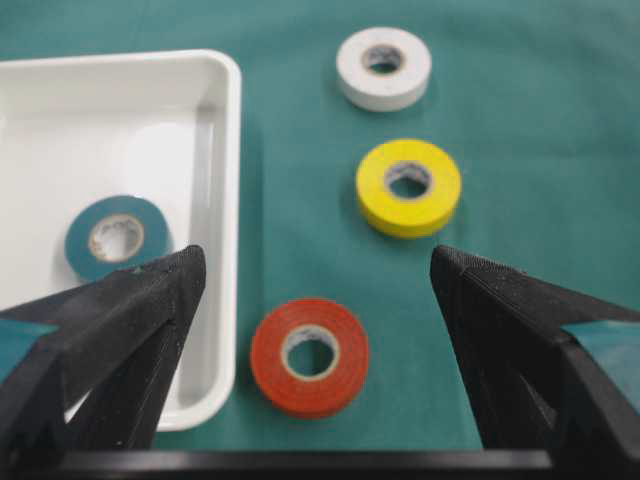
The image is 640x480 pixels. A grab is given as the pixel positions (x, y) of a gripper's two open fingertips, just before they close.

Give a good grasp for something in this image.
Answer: [[346, 181], [467, 202]]

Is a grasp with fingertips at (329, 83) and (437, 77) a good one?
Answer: Yes

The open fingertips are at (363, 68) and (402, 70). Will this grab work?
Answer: No

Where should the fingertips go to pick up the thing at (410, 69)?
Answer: [[328, 69], [437, 77]]

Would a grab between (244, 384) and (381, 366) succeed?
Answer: No

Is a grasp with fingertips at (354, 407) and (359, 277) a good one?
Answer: No

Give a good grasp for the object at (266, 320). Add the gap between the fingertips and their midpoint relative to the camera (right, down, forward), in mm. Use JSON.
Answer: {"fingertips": [[314, 435], [346, 304]], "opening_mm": 88, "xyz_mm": [13, 83, 405]}

